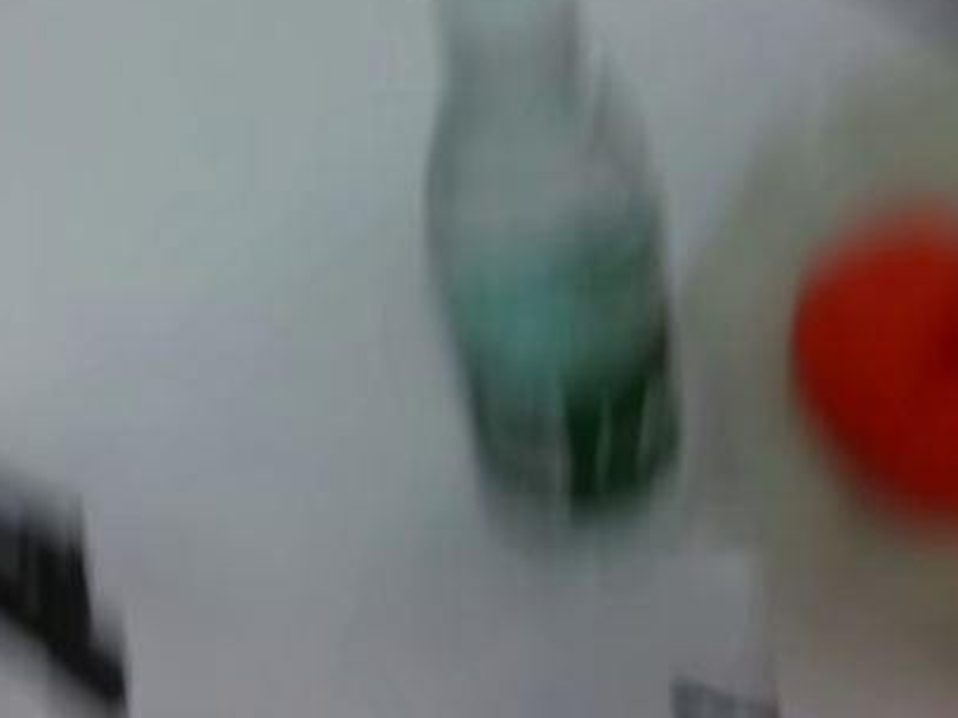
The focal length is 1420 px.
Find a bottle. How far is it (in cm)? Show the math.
Location: (542, 205)
Endpoints: (429, 214), (656, 189)
Span in the image = √((656 - 429)² + (214 - 189)²) = 228 px
Actual span ≈ 5.6 cm
Depth = focal length · actual span / span in the image = 1420 · 5.6 / 228 = 34.9 cm
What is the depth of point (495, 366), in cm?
35.9
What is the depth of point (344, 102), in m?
0.56
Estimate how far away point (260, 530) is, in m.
0.42
